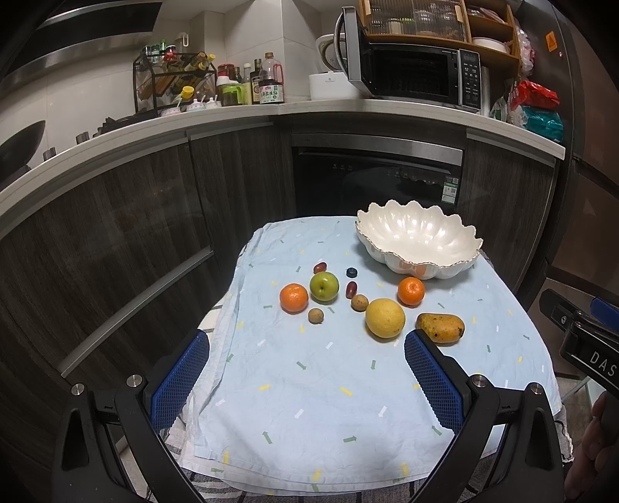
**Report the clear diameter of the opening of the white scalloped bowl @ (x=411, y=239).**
about 269 mm

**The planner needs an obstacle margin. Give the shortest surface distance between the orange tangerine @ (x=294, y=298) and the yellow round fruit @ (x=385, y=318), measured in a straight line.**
about 91 mm

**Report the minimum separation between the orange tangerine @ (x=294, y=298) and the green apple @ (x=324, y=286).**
about 11 mm

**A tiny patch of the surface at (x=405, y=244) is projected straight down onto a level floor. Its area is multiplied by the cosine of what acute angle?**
about 1 deg

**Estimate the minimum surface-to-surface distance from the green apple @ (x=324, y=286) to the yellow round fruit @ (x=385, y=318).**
about 63 mm

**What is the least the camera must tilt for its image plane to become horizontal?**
about 58 deg

